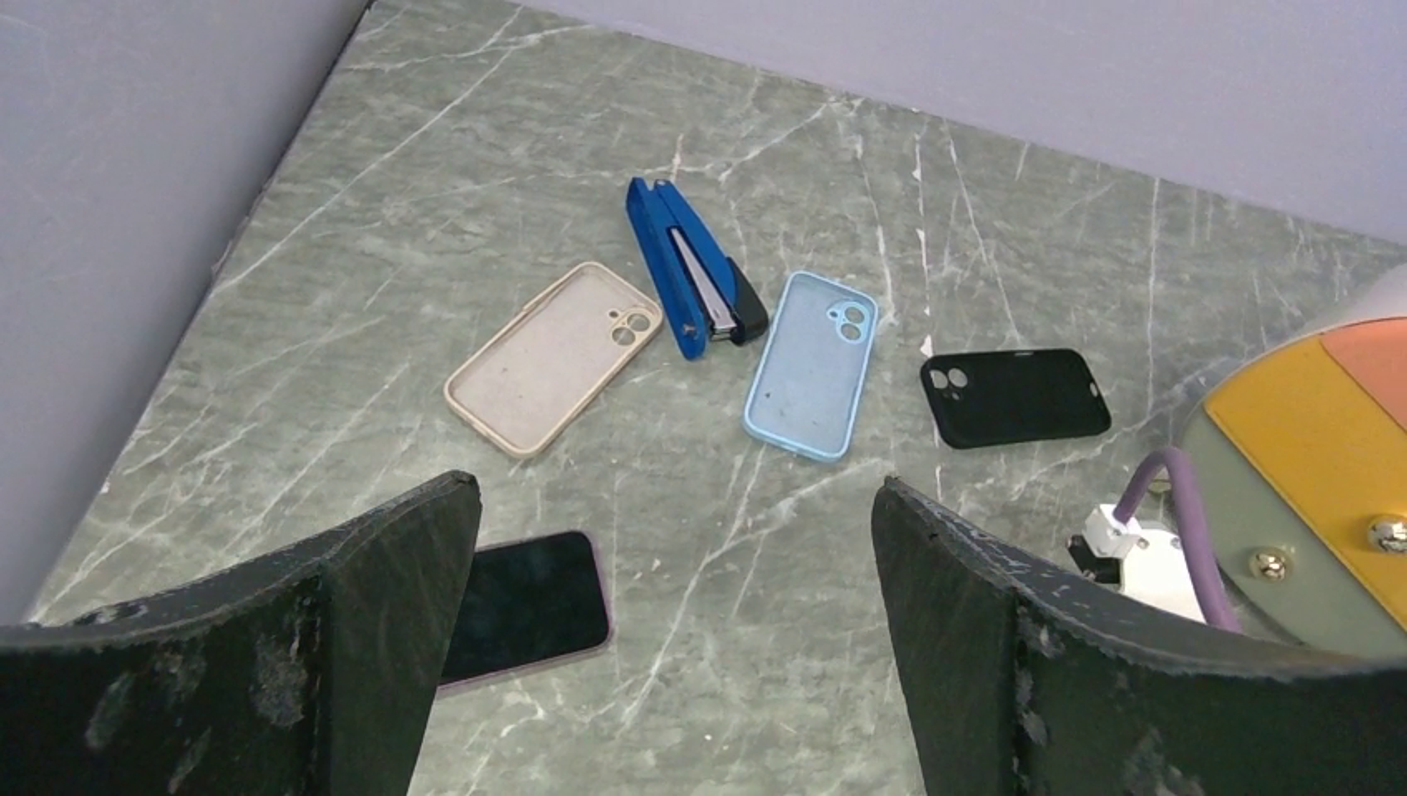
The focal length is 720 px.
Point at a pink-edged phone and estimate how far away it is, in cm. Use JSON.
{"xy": [523, 604], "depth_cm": 40.4}
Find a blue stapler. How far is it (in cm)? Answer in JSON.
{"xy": [689, 267], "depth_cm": 52.2}
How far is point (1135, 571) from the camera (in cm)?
32.1
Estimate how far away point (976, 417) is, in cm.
53.7
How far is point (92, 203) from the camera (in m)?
0.378
